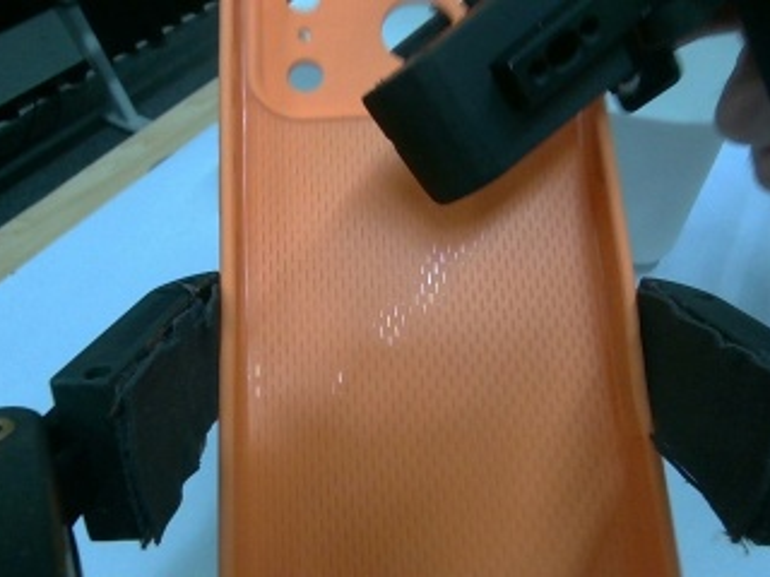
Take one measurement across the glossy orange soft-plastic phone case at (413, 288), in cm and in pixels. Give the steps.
Real size ≈ 6.9 cm
Endpoints: (224, 288), (631, 288)
Size in pixels = 631 - 224 = 407 px
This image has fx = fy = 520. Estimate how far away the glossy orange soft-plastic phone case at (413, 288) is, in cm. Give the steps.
Depth = focal length * real size / size in pixels = 520 * 6.9 / 407 = 8.8 cm
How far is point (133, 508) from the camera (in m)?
0.065
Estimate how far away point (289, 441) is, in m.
0.087
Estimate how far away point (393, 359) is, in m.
0.091
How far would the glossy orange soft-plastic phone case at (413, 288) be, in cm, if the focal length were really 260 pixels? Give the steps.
Depth = focal length * real size / size in pixels = 260 * 6.9 / 407 = 4.4 cm
